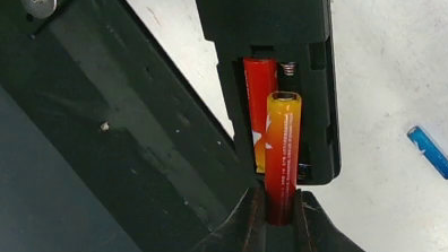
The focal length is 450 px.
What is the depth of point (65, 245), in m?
0.413
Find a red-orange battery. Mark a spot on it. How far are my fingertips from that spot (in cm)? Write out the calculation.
Where the fingertips would meet: at (278, 197), depth: about 14.9 cm
Red-orange battery: at (283, 103), depth: about 12.9 cm
Ahead = object depth - fingertip depth = 12.9 - 14.9 = -2.0 cm
Right of the fingertips: about 0.2 cm
Down from the fingertips: about -3.0 cm
Distance = sqrt(ahead^2 + right^2 + down^2) = sqrt((-2.0)^2 + 0.2^2 + (-3.0)^2) = 3.6 cm
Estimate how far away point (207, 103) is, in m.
0.340
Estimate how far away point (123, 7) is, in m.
0.329
